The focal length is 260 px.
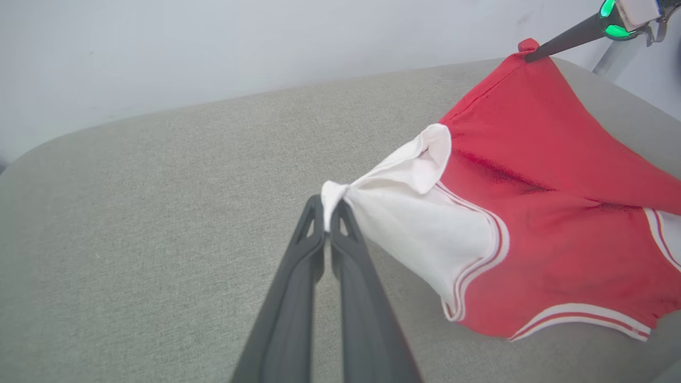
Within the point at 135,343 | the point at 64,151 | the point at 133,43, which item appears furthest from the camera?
the point at 133,43

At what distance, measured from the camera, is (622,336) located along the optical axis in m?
0.213

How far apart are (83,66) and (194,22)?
24.2cm

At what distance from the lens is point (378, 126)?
36.4cm

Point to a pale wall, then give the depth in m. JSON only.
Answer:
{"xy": [213, 48], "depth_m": 0.541}

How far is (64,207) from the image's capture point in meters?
0.280

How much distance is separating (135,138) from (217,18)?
0.299 metres

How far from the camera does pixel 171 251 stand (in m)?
0.242

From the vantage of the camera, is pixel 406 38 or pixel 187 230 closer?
pixel 187 230

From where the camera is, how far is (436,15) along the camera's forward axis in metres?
0.639

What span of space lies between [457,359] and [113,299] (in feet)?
0.948

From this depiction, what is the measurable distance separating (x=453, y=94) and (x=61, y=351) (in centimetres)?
54.3

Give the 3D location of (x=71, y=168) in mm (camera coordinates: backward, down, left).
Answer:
(-324, -19, 350)

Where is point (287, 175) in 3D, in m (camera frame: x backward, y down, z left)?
(-0.303, -0.008, 0.061)

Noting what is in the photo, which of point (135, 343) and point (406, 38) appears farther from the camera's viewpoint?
point (406, 38)

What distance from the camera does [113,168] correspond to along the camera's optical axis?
1.049ft

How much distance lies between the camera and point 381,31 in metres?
0.624

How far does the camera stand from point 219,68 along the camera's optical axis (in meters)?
0.573

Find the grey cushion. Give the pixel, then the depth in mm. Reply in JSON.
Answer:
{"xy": [159, 202], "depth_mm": 280}
